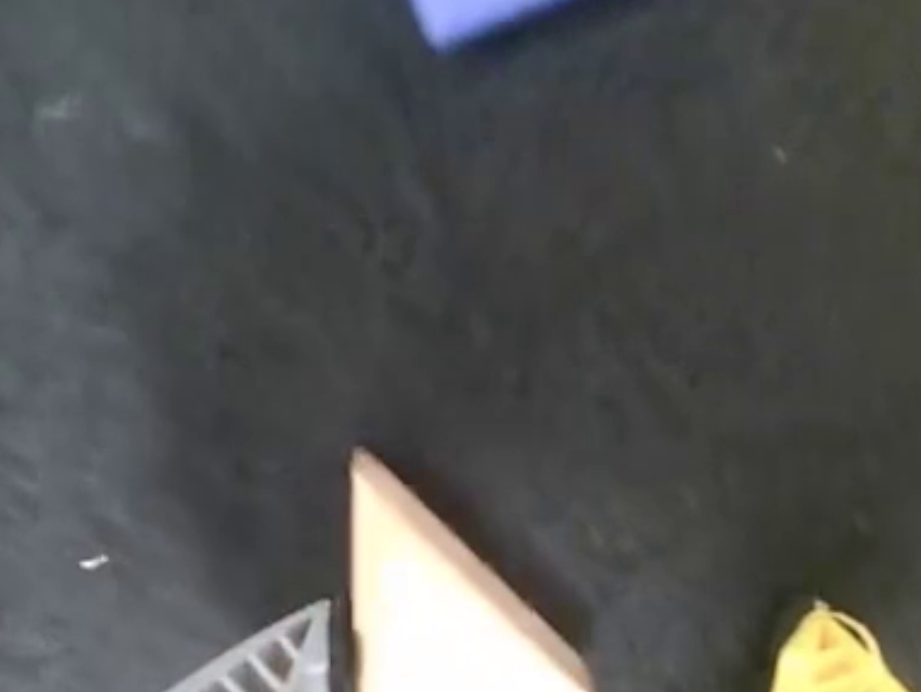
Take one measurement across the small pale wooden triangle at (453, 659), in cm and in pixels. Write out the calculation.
Real span ≈ 2.3 cm
Opposite edges: (358, 660), (582, 658)
Span in pixels = √((582 − 358)² + (660 − 658)²) = 224 px
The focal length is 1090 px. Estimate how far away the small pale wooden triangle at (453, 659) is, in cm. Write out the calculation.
Distance from the camera = focal length × real span ÷ span in pixels = 1090 × 2.3 ÷ 224 = 11.2 cm
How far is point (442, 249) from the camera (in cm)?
10.2
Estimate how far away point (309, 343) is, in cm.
10.6
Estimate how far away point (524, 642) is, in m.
0.108
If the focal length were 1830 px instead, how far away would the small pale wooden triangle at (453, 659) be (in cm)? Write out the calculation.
Distance from the camera = focal length × real span ÷ span in pixels = 1830 × 2.3 ÷ 224 = 18.8 cm
